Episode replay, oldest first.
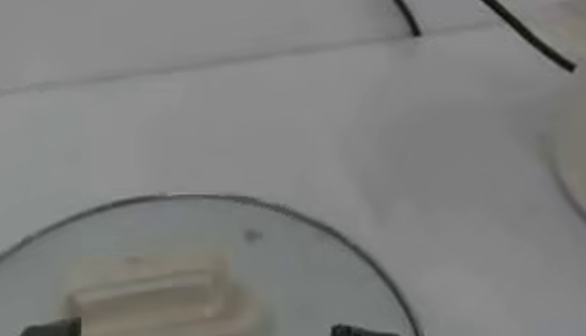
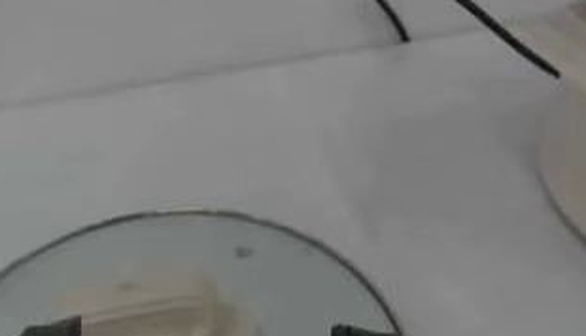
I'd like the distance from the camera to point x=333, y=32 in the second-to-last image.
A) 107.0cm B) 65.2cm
B
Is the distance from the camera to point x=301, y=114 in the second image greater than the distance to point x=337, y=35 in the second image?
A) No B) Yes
A
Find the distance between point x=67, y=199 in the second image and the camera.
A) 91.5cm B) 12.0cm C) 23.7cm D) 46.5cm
D
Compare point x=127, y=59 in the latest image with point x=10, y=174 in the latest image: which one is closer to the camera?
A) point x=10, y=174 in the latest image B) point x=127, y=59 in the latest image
A
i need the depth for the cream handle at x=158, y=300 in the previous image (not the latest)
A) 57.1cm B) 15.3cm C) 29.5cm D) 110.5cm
C
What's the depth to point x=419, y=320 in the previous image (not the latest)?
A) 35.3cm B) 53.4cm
A
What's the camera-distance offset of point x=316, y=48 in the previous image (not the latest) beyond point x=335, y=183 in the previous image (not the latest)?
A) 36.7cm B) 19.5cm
B
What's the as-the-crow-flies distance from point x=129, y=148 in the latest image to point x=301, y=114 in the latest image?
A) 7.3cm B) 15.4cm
B
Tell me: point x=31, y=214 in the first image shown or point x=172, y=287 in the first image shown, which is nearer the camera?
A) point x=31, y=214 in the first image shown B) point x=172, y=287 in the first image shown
B
